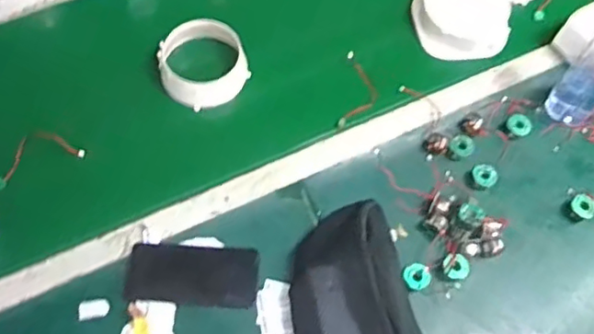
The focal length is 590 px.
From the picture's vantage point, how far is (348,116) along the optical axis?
0.837 meters

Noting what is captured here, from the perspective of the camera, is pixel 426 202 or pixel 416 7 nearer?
pixel 426 202

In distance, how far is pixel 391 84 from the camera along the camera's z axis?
2.847 feet

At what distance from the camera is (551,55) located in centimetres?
89.5

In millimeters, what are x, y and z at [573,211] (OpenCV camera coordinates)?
(356, 56, 785)

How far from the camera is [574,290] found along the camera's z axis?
2.473 ft

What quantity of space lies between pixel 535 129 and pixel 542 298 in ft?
0.756

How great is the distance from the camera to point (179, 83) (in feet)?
2.692

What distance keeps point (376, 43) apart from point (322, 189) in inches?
9.83

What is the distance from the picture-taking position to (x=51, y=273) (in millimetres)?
730

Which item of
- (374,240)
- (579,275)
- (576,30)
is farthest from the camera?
(576,30)

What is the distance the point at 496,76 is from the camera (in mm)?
874

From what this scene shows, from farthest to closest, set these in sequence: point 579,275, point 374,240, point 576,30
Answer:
point 576,30 → point 579,275 → point 374,240

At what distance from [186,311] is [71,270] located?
15.5cm

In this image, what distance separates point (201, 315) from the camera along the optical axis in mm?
716

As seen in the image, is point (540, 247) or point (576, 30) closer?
point (540, 247)

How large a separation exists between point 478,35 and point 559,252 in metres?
0.322

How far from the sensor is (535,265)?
2.512ft

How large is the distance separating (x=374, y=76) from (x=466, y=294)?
0.328 metres

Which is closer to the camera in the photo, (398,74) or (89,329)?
(89,329)

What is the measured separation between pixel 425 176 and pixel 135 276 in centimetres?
39.4

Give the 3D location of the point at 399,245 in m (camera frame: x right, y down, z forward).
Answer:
(0.130, 0.099, 0.767)

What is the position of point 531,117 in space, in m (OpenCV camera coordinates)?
(0.327, -0.070, 0.840)
